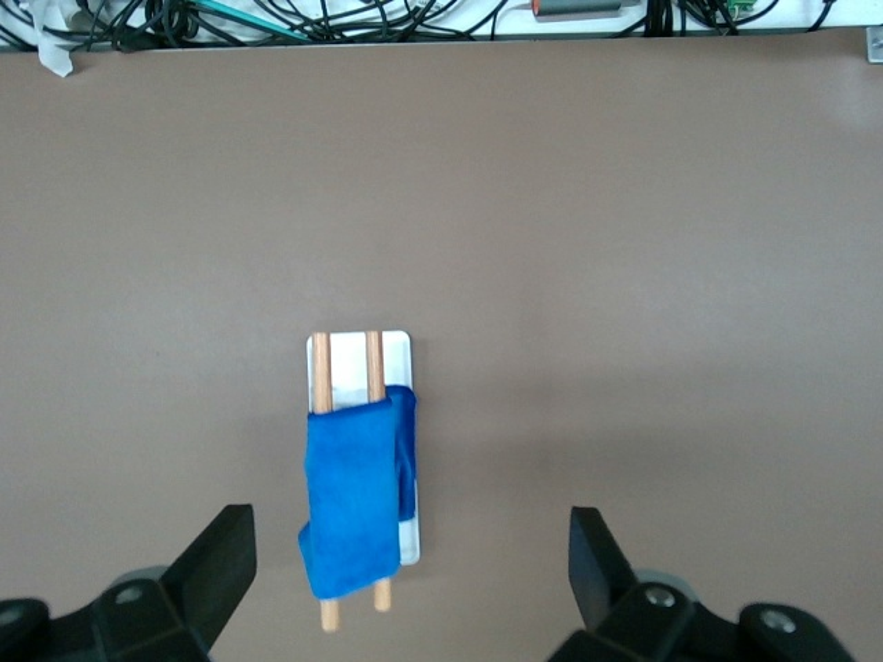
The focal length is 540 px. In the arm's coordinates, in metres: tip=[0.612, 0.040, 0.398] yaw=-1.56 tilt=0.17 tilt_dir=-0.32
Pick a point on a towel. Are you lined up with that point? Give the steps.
Towel: pixel (352, 497)
Going straight down, the gripper lands at: (416, 423)
Offset right in the image ≈ -0.053 m
Offset up in the image ≈ -0.046 m
Image right, in the arm's axes = (cos(yaw), sin(yaw)) = (cos(-1.56), sin(-1.56)) = (0.011, -1.000)
Image up, in the arm's axes = (-sin(yaw), cos(yaw)) = (1.000, 0.011)
Move = offset right × image right + offset up × image up = -0.053 × (0.011, -1.000) + (-0.046) × (1.000, 0.011) = (-0.047, 0.052) m
Target = tip + move = (0.612, 0.040) + (-0.047, 0.052) = (0.565, 0.092) m
Length of the move = √((-0.047)² + 0.052²) = 0.070 m
Lined up (within 0.02 m)? 0.070 ≥ 0.02, so no
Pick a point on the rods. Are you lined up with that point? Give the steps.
Rods: pixel (322, 364)
Going straight down, the gripper lands at: (416, 423)
Offset right in the image ≈ -0.074 m
Offset up in the image ≈ 0.061 m
Image right, in the arm's axes = (cos(yaw), sin(yaw)) = (cos(-1.56), sin(-1.56)) = (0.011, -1.000)
Image up, in the arm's axes = (-sin(yaw), cos(yaw)) = (1.000, 0.011)
Move = offset right × image right + offset up × image up = -0.074 × (0.011, -1.000) + 0.061 × (1.000, 0.011) = (0.060, 0.075) m
Target = tip + move = (0.612, 0.040) + (0.060, 0.075) = (0.672, 0.115) m
Length of the move = √(0.060² + 0.075²) = 0.096 m
Lined up (within 0.02 m)? 0.096 ≥ 0.02, so no
